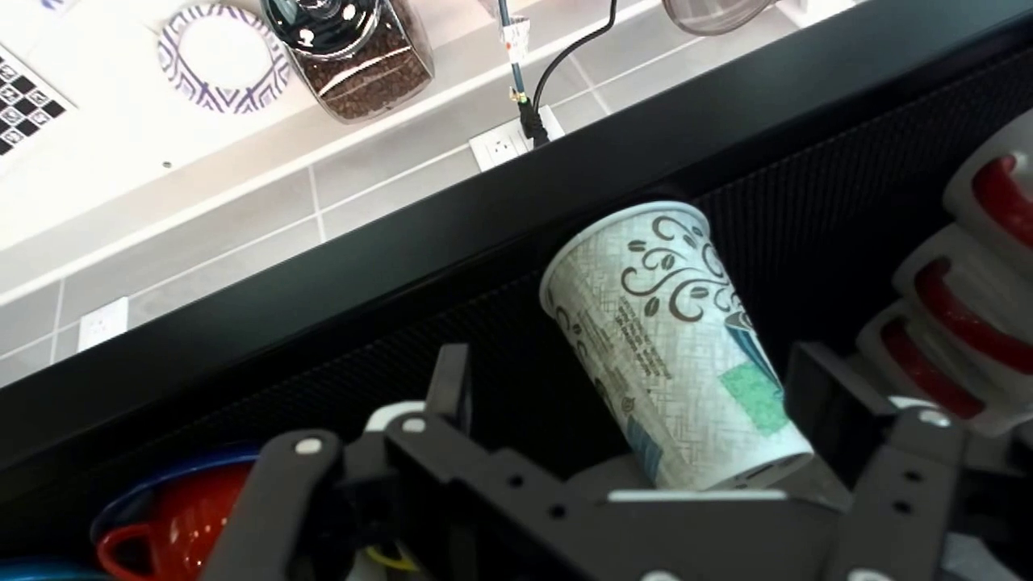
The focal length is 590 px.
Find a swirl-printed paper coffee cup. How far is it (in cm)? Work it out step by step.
Position in the image: (640, 299)
Opposite edges: (599, 391), (749, 322)
Span in the image = sqrt((749 - 599)**2 + (391 - 322)**2) = 165 px
True span ~ 6.4 cm
Depth = focal length * true span / span in the image = 590 * 6.4 / 165 = 22.9 cm
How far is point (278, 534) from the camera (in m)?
0.086
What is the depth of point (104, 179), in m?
0.860
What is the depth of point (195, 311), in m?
0.281
